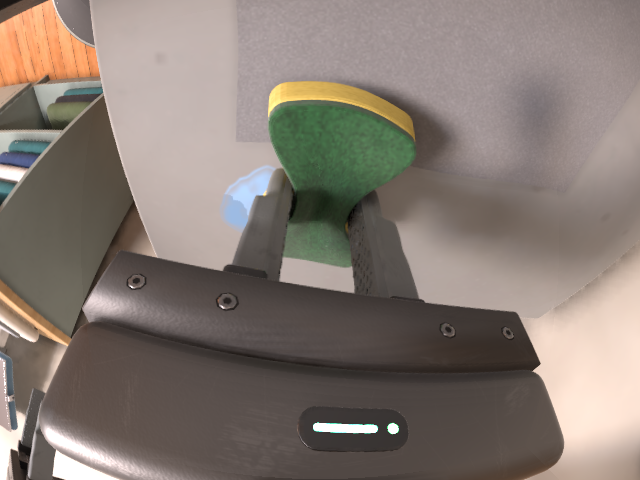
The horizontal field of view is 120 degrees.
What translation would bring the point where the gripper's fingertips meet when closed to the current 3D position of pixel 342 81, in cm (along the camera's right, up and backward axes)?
(1.2, 6.5, -0.3)

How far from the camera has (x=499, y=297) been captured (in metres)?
0.343

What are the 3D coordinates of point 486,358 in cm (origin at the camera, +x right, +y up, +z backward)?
(3.9, -2.8, -6.1)

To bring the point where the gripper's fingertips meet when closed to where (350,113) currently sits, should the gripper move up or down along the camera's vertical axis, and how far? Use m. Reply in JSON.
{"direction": "up", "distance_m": 0.023}

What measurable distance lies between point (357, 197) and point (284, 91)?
2.15 inches

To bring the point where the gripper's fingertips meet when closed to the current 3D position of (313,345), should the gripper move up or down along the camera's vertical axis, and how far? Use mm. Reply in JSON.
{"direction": "down", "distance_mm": 43}

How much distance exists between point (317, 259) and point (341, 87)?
0.321 feet

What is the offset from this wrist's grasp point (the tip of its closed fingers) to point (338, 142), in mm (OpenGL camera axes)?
(6, 15, 36)

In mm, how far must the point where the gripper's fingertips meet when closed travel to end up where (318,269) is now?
168

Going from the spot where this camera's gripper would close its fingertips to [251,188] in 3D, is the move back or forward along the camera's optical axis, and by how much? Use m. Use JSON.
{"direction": "forward", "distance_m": 0.074}

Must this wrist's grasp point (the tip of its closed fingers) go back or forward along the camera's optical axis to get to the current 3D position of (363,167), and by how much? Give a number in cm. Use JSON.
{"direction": "back", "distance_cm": 2.9}

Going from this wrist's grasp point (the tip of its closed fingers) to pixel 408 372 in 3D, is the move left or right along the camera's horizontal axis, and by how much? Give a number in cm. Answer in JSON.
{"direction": "right", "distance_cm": 1.7}

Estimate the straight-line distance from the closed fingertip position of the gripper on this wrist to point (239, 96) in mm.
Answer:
80

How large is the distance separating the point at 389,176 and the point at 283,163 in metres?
0.043

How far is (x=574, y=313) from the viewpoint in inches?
13.91

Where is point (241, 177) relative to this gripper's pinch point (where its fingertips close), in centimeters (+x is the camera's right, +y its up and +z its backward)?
(-5.9, 2.3, -6.6)

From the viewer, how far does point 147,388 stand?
0.040 meters

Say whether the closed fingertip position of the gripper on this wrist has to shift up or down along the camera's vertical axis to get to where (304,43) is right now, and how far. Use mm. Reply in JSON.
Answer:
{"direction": "up", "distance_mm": 80}

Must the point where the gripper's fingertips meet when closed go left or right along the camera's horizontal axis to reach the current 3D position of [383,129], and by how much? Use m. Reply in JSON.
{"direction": "right", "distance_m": 0.023}

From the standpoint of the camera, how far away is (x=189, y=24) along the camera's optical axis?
127 mm
